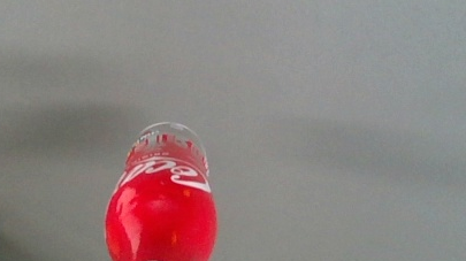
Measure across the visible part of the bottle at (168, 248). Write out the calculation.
Actual size: about 4.0 cm
Opposite edges: (108, 248), (213, 248)
Apparent size = 213 - 108 = 105 px
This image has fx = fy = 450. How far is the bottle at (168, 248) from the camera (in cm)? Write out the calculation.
Depth = focal length * actual size / apparent size = 450 * 4.0 / 105 = 17.1 cm
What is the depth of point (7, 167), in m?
0.551
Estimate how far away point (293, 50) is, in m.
0.484
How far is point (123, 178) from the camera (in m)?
0.190
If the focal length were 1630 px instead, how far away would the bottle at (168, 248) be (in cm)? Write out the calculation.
Depth = focal length * actual size / apparent size = 1630 * 4.0 / 105 = 62.1 cm
